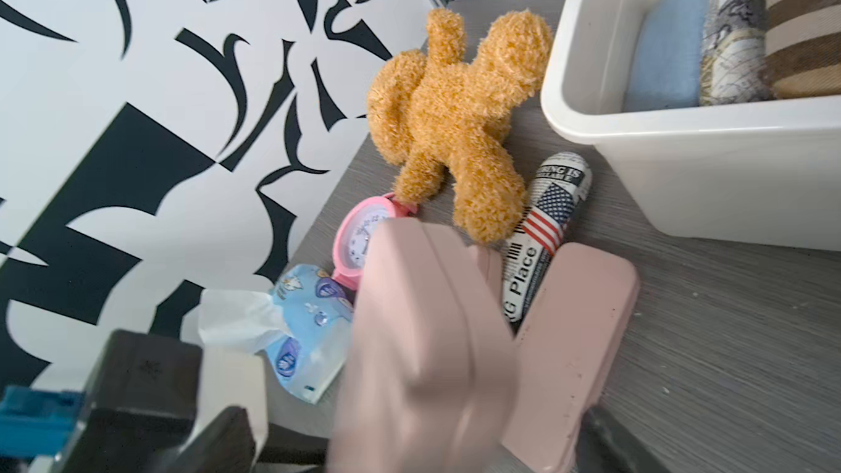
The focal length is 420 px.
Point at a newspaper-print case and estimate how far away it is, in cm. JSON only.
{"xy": [545, 225], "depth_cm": 37.3}
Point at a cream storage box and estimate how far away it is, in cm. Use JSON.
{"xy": [746, 122], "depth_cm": 18.1}
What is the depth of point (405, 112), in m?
0.53
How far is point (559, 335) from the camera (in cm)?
32.9
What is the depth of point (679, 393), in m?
0.29
